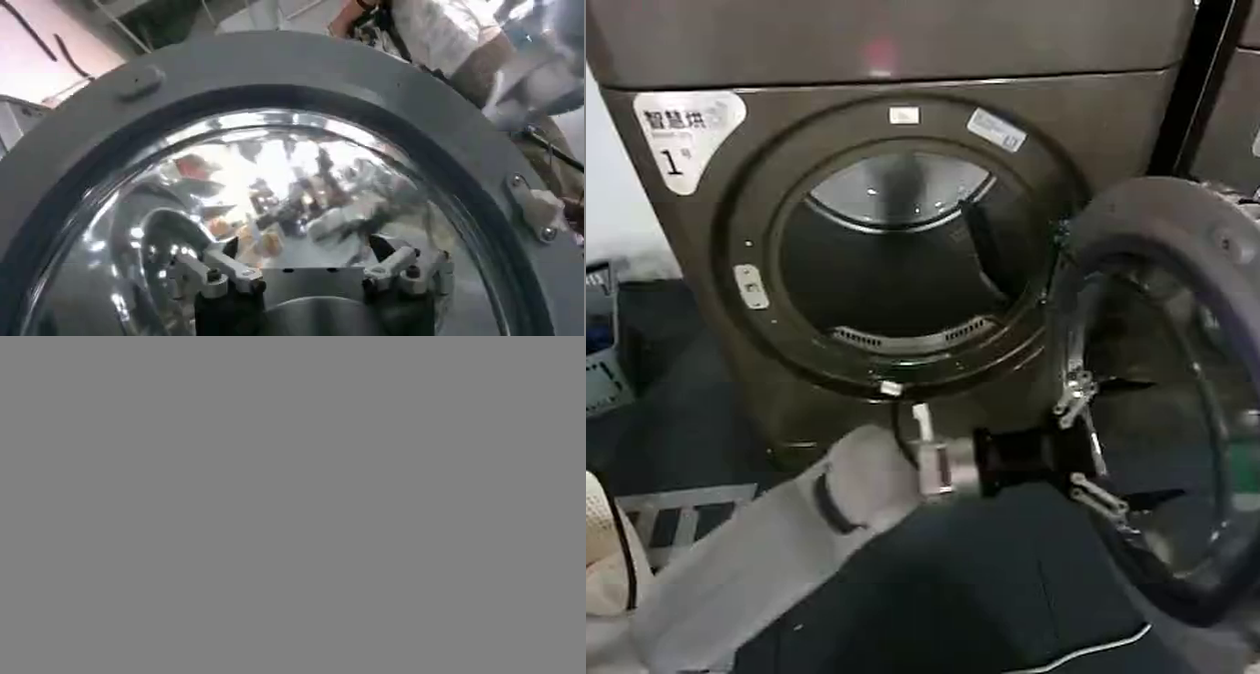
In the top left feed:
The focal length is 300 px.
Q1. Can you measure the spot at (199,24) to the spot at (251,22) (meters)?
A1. approx. 0.862 meters

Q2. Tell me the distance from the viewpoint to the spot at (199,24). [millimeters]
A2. approx. 5074 millimeters

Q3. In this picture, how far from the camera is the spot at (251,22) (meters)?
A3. approx. 5.143 meters

